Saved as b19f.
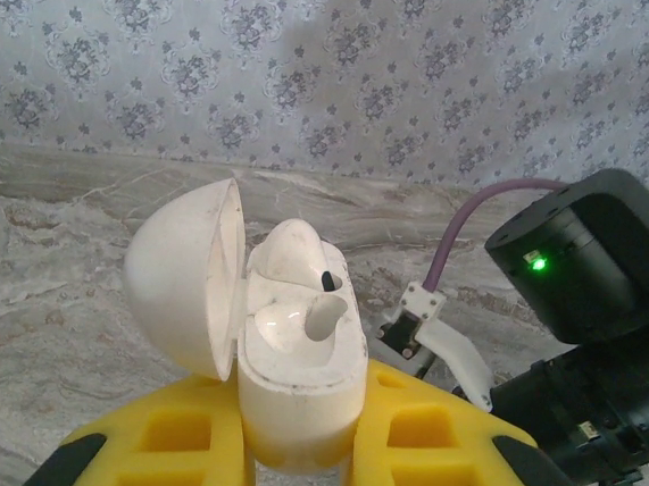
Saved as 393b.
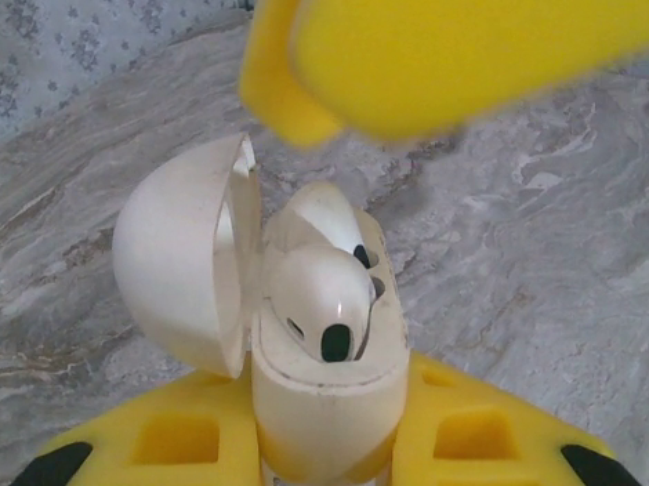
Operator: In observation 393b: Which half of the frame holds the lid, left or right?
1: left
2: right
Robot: 1
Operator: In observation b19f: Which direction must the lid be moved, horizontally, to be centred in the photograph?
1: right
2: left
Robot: 1
